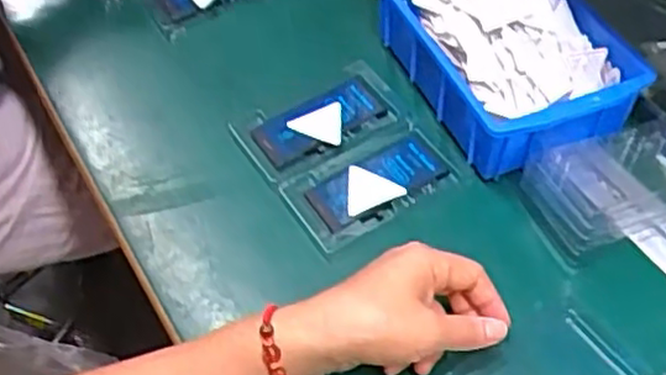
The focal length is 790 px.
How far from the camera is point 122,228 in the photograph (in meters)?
0.576

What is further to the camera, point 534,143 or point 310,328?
point 534,143

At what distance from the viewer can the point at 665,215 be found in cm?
53.6

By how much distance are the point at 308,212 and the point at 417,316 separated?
145 mm

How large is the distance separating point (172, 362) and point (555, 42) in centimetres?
35.1

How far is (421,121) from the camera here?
0.606 meters

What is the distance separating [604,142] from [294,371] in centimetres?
29.2

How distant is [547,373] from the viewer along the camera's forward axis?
478 millimetres

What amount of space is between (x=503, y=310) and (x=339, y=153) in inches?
7.05

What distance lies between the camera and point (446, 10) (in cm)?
61.2

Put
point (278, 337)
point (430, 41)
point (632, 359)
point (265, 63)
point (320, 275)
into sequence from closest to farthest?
point (278, 337), point (632, 359), point (320, 275), point (430, 41), point (265, 63)

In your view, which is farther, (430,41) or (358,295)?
(430,41)

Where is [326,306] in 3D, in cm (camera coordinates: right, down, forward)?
(-0.3, 6.7, 44.2)

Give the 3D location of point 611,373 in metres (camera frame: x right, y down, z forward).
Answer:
(0.167, 0.112, 0.472)

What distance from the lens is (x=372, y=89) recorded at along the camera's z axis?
0.639 meters

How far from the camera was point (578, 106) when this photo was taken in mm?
532

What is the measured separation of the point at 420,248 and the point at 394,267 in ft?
0.068

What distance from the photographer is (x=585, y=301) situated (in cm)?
52.1

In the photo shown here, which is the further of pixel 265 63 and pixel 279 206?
pixel 265 63

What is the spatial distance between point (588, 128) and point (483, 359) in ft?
0.596

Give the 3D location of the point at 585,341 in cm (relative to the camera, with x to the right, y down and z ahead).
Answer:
(15.6, 9.5, 48.6)

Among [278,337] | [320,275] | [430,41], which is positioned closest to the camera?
[278,337]

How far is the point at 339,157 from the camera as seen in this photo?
59.1 centimetres
